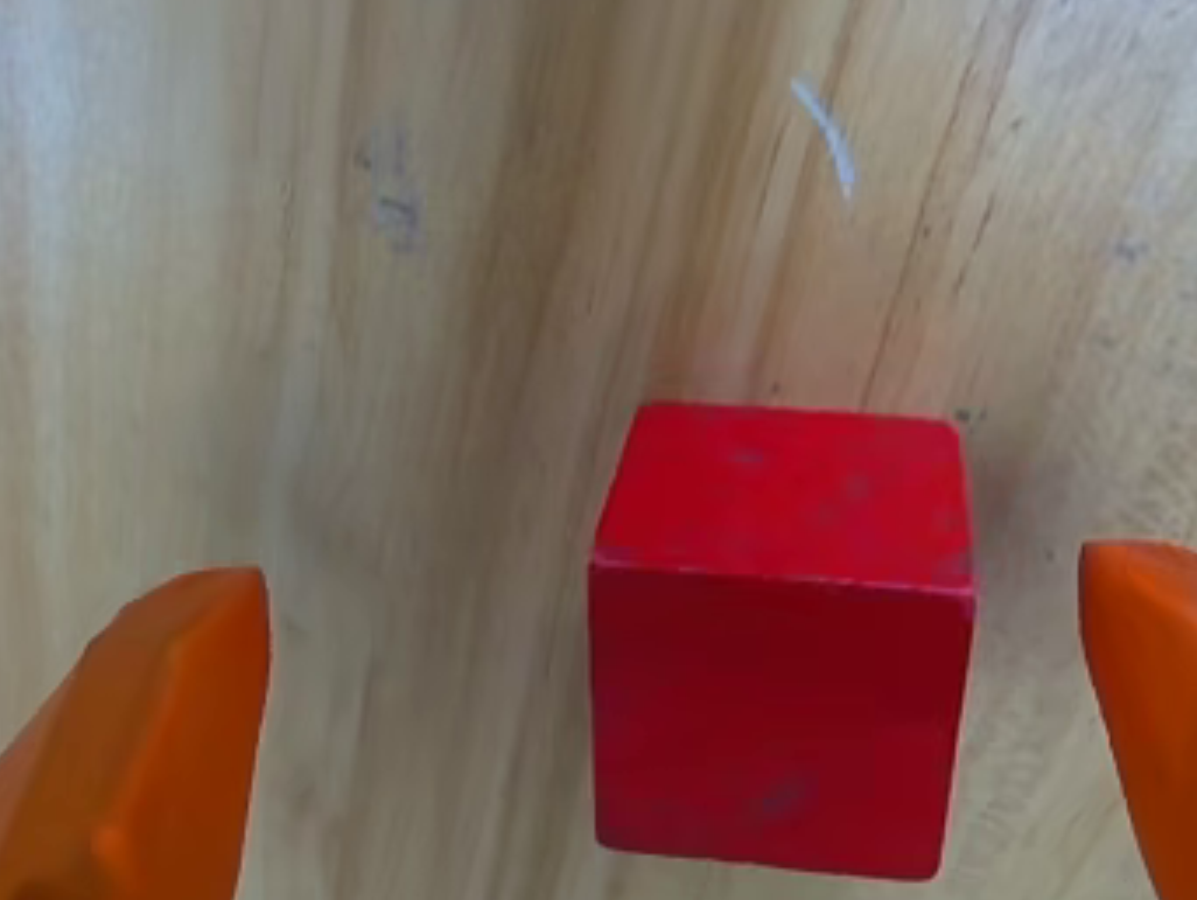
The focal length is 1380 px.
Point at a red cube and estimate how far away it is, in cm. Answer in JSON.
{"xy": [785, 562], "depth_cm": 14.1}
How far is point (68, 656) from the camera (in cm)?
21.7
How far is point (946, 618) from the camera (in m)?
0.14
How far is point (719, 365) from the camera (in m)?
0.17
